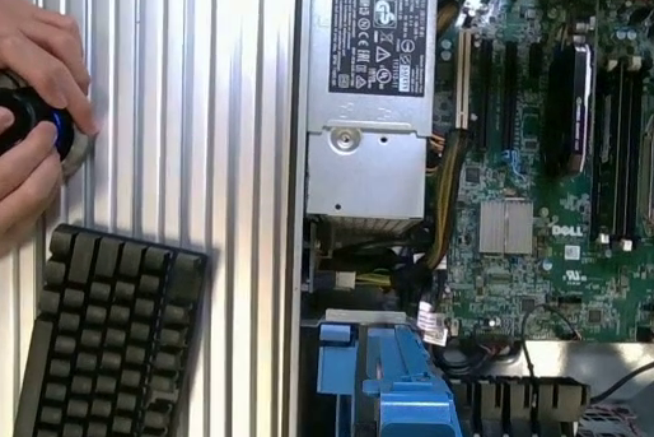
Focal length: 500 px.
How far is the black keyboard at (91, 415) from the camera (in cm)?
39.3
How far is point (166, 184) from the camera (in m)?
0.430
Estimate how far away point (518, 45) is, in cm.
41.6
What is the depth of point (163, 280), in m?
0.404
